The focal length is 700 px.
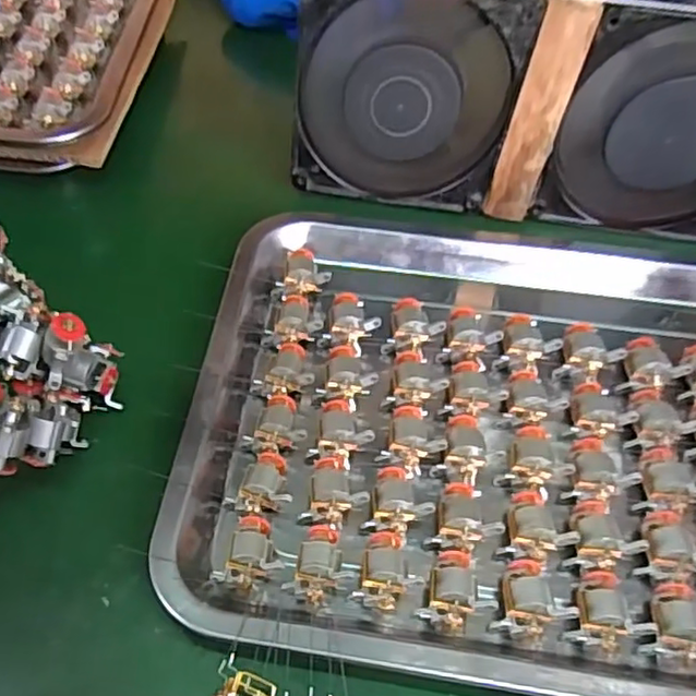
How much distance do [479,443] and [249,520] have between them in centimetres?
11.6

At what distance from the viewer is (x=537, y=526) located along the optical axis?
30.4 centimetres

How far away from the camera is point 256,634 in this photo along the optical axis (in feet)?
0.84

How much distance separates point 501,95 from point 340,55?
9.3 centimetres

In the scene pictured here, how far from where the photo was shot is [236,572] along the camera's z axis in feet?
0.92

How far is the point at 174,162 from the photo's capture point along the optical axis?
531mm

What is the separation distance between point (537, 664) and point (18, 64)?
0.47 metres

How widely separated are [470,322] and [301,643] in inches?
7.91

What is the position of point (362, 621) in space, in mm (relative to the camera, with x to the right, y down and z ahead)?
(6, 121, 291)

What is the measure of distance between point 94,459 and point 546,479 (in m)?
0.21

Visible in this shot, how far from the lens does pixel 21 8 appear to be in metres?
0.53

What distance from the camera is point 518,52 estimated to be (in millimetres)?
401

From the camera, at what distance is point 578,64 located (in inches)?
15.68

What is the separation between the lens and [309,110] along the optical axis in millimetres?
439

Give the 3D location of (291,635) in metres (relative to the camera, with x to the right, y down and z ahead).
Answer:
(-0.022, 0.114, 0.258)

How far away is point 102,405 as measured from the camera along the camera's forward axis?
1.118 ft

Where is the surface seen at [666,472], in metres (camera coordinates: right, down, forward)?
(0.142, 0.061, 0.331)
